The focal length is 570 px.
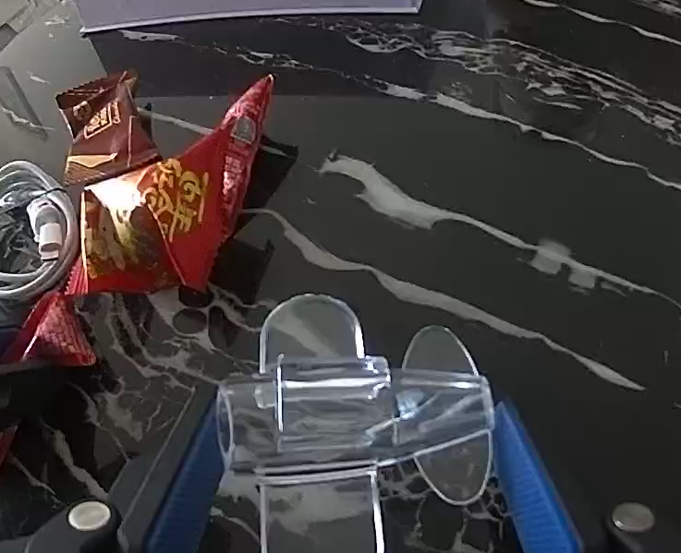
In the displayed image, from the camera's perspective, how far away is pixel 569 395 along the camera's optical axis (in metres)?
0.143

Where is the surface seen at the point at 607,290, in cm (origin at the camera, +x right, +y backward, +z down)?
(8.0, -15.9, 0.5)

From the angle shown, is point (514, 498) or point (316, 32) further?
point (316, 32)

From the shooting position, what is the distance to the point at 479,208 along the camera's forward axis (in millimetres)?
185

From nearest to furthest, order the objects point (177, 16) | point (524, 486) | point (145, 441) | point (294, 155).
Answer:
point (524, 486) < point (145, 441) < point (294, 155) < point (177, 16)

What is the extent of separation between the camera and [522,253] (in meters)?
0.172

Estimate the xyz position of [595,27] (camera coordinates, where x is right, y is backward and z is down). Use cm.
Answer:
(12.4, -23.7, -12.1)

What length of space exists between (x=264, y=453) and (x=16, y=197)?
0.182 m

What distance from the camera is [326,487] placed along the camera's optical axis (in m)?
0.140

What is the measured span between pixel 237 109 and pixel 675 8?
0.771 ft

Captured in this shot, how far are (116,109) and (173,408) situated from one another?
14.6 centimetres

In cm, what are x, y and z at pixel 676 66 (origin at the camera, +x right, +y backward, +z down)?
(15.2, -21.2, -9.4)

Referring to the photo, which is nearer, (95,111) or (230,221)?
(230,221)

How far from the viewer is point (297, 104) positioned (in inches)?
9.22

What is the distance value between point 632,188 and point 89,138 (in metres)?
0.224

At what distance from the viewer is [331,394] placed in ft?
0.370

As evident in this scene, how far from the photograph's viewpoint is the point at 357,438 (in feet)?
0.361

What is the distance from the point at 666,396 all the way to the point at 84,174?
0.228 m

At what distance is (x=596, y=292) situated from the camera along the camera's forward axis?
0.159 metres

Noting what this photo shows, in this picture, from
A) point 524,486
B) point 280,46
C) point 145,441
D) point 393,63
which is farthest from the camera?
point 280,46

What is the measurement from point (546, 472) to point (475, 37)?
0.702 ft

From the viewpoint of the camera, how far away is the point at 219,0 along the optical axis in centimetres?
28.8
